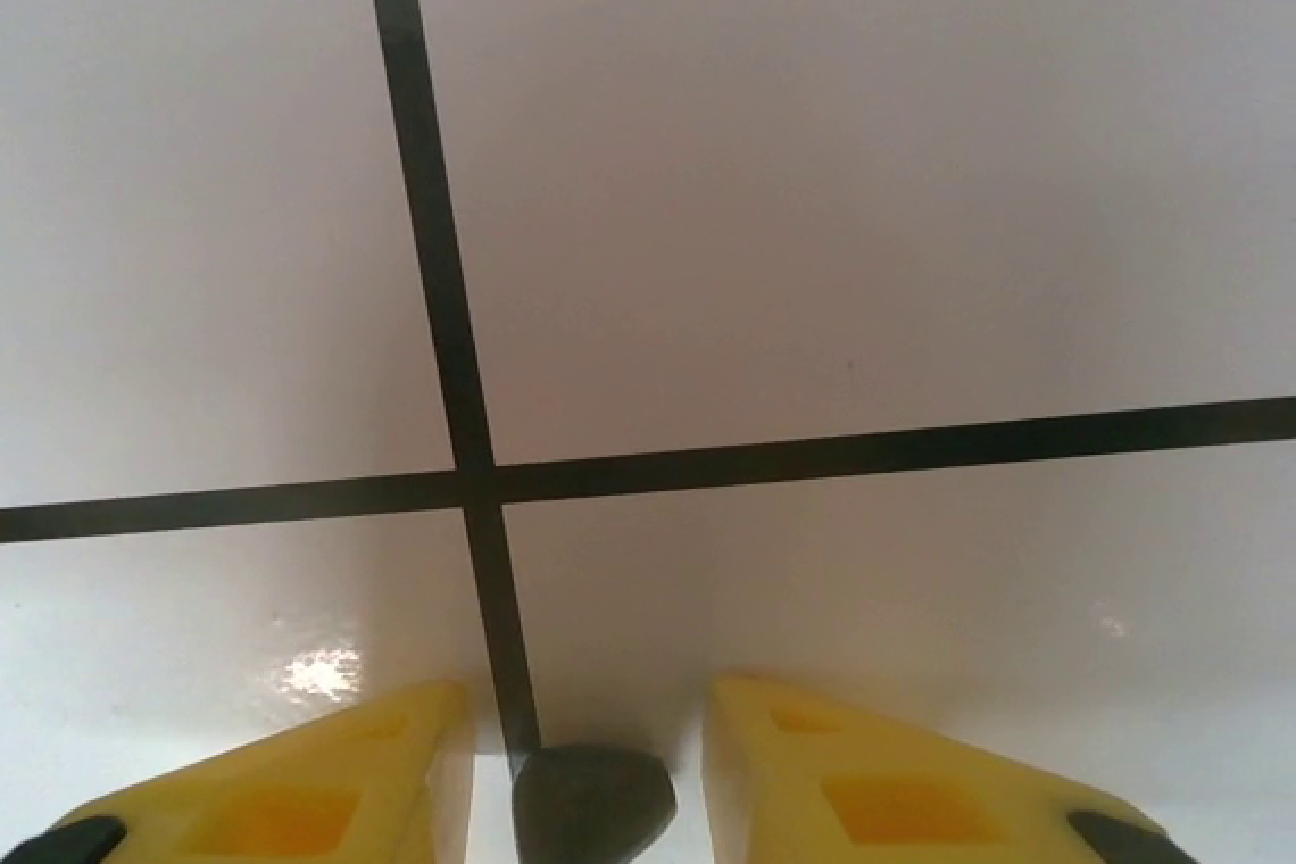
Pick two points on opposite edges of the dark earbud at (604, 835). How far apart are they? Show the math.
Real span: about 1.5 cm
Edge pixels: (514, 835), (660, 835)
Apparent span = 660 - 514 = 146 px
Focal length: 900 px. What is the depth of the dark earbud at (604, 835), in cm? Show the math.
Distance = focal length * real span / apparent span = 900 * 1.5 / 146 = 9.2 cm
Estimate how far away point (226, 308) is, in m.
0.086
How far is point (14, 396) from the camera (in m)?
0.091
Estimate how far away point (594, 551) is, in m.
0.089
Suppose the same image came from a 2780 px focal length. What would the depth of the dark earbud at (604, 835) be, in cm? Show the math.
Distance = focal length * real span / apparent span = 2780 * 1.5 / 146 = 28.6 cm
